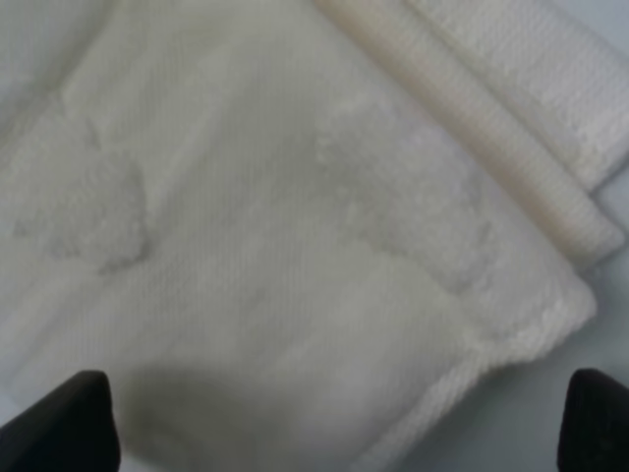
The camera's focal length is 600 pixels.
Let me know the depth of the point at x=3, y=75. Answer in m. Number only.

0.126

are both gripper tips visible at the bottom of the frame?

Yes, there's a dark tip in each bottom corner.

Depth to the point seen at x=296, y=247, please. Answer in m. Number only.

0.124

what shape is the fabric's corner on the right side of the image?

Rounded corner

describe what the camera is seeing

A close-up, slightly blurry view of cream-coloured fabric with folded edges on a pale grey surface, with dark gripper tips in the lower corners.

